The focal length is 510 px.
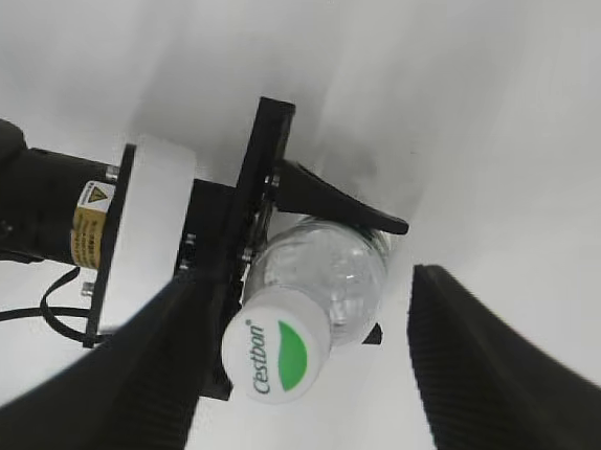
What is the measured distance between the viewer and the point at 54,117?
36.1cm

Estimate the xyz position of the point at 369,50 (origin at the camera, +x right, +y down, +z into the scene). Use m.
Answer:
(0.040, -0.103, 0.298)

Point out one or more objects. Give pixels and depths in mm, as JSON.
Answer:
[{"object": "bottle", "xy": [329, 269], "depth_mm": 208}]

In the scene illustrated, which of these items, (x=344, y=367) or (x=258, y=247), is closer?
(x=258, y=247)

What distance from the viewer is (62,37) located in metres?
0.352

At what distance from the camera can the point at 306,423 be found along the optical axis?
0.342 metres

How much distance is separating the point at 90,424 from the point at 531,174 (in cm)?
27.2

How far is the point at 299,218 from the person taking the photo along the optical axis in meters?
0.319

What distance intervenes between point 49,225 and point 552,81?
267 mm

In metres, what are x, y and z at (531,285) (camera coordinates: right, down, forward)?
(0.131, 0.034, 0.292)

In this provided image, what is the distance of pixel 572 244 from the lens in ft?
0.927

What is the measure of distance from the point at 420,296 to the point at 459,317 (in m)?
0.017

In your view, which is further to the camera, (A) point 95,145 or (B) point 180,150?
(A) point 95,145

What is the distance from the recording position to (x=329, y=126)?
31.0 cm

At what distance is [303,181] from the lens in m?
0.245

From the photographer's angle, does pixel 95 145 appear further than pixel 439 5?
Yes

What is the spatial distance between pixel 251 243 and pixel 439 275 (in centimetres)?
14.4

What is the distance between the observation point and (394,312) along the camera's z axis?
316mm
